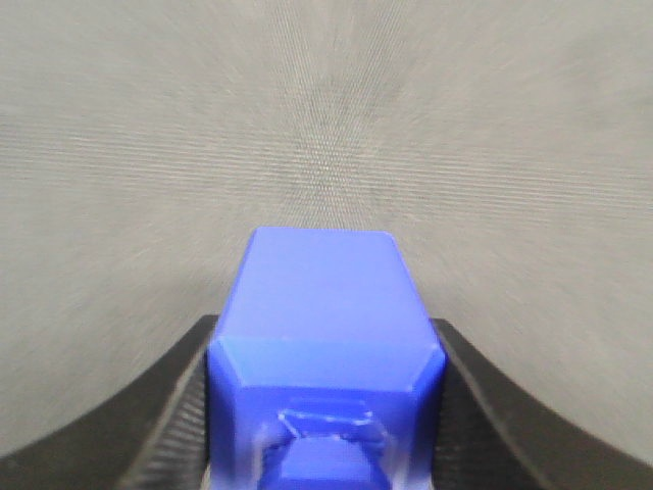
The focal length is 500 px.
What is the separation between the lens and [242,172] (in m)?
0.267

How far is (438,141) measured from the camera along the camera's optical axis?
0.273 m

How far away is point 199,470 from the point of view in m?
0.089

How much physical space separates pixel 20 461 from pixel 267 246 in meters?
0.083

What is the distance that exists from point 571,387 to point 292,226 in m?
0.166

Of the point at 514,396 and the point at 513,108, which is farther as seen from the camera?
the point at 513,108

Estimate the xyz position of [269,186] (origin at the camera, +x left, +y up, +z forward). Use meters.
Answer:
(0.030, 0.022, 0.267)

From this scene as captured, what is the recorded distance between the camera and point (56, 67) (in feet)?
0.883

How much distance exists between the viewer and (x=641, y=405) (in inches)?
10.32

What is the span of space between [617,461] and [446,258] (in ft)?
0.662

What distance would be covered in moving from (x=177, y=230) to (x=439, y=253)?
0.451 ft

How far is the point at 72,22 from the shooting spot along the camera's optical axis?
271mm

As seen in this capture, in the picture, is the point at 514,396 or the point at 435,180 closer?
the point at 514,396

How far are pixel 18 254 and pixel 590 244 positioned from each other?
0.296 metres

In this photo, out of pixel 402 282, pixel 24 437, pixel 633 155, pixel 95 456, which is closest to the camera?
pixel 95 456

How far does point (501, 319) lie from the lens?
0.264m

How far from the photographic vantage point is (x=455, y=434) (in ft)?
0.286

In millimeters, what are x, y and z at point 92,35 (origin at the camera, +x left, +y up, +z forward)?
(124, 103, 271)

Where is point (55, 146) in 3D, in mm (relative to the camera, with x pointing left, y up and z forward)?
(140, 43, 265)

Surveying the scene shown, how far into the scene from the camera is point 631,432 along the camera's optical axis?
261mm

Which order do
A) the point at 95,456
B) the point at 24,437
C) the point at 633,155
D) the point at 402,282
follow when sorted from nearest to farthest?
the point at 95,456
the point at 402,282
the point at 24,437
the point at 633,155

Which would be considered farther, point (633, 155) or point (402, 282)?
point (633, 155)

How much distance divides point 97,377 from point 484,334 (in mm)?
197
